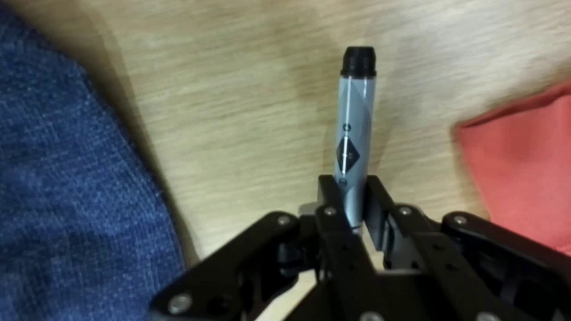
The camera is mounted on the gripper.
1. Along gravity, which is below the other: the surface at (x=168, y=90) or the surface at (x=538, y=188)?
The one that's lower is the surface at (x=168, y=90).
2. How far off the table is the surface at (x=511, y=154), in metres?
The surface at (x=511, y=154) is 0.019 m above the table.
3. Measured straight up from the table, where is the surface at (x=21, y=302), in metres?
Measured up from the table, the surface at (x=21, y=302) is at 0.029 m.
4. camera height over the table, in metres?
The lens's height over the table is 0.168 m.
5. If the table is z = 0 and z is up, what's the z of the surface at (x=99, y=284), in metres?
The surface at (x=99, y=284) is 0.018 m above the table.
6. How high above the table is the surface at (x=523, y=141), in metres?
Relative to the table, the height of the surface at (x=523, y=141) is 0.020 m.
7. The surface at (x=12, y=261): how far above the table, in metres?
Relative to the table, the height of the surface at (x=12, y=261) is 0.020 m.
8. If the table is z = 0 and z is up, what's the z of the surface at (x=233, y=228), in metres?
Measured up from the table, the surface at (x=233, y=228) is at 0.000 m.
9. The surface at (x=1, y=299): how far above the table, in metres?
Measured up from the table, the surface at (x=1, y=299) is at 0.031 m.
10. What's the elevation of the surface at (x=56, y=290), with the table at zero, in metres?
The surface at (x=56, y=290) is 0.023 m above the table.
